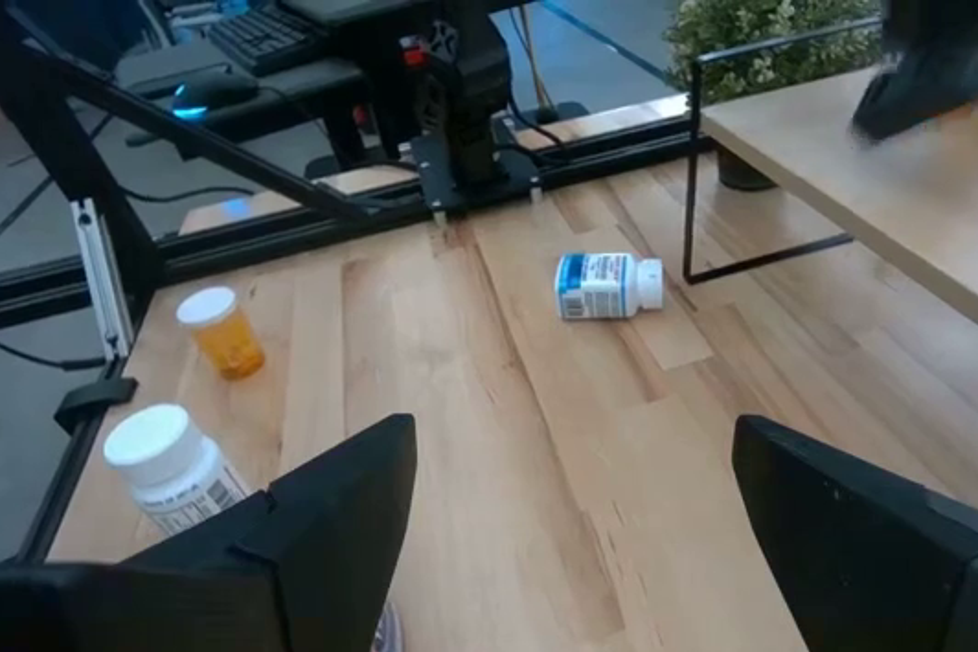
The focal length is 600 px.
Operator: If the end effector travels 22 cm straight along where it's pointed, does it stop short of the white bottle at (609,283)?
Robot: yes
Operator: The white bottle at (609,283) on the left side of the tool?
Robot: no
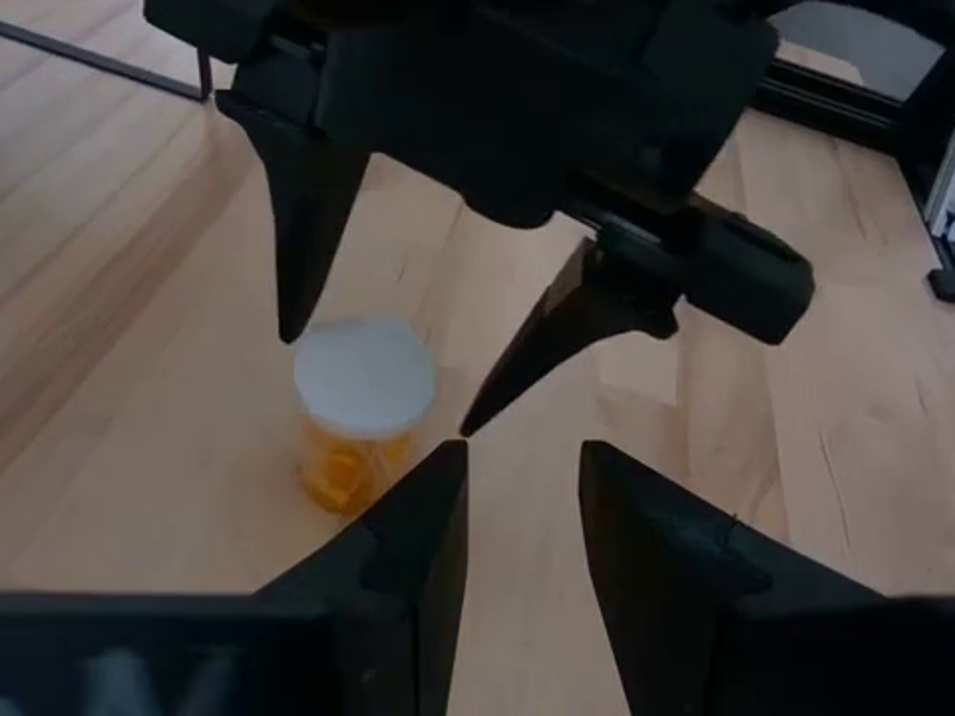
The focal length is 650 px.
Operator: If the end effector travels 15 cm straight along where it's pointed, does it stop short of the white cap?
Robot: no
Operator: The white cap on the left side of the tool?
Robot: yes
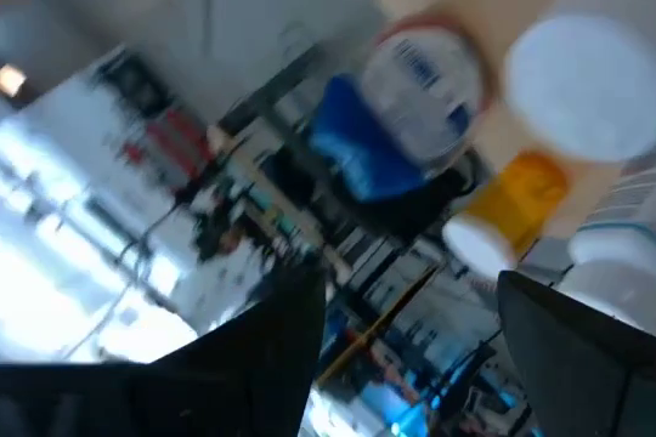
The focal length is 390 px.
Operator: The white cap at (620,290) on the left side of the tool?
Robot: no
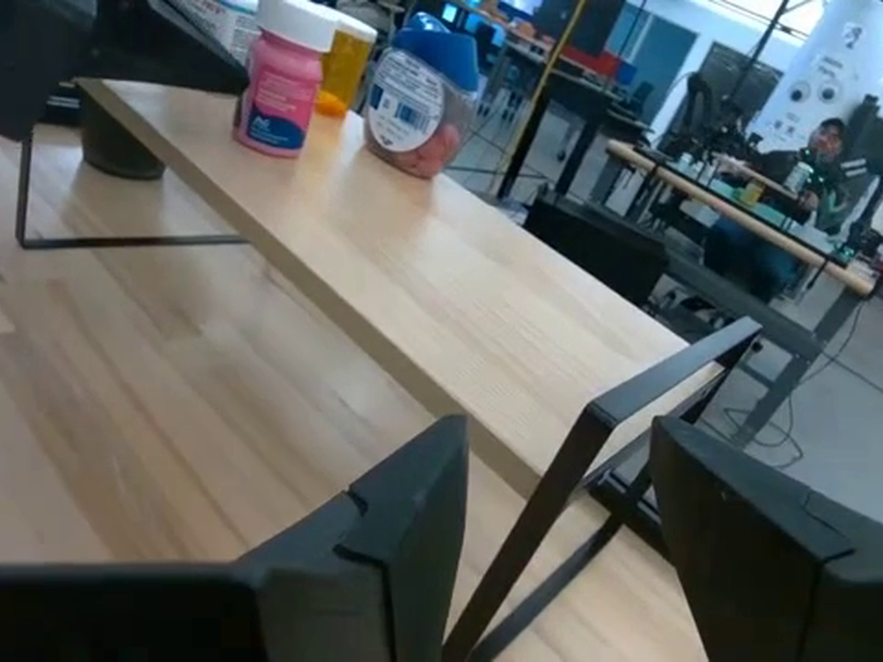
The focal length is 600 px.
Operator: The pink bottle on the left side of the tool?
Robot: yes
